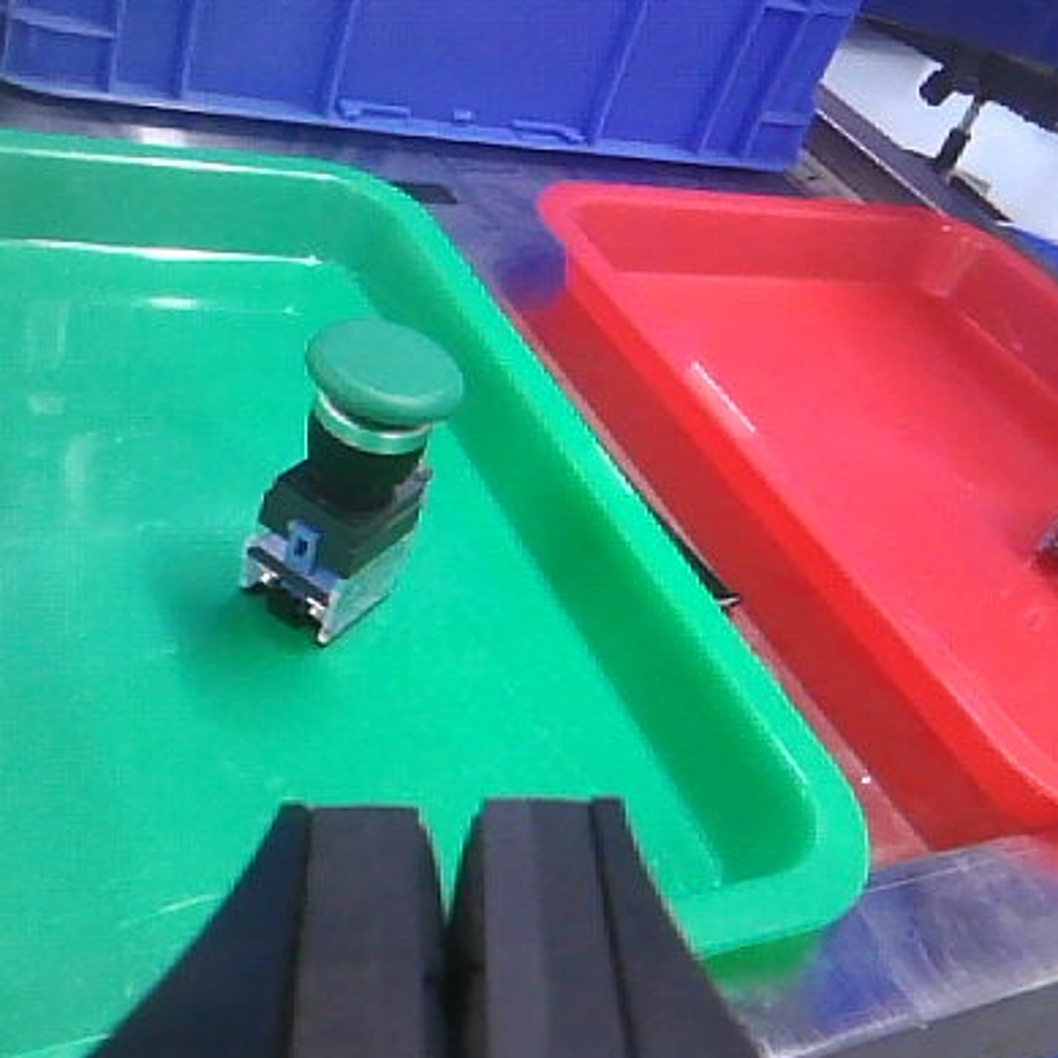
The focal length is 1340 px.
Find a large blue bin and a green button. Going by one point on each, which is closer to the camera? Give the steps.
Large blue bin: at (616, 55), depth ≈ 61.5 cm
Green button: at (384, 373), depth ≈ 30.8 cm
Compare the depths: 30.8 < 61.5
Closer: green button
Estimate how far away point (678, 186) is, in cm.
65.3
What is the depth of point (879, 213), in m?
0.616
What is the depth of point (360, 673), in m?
0.339
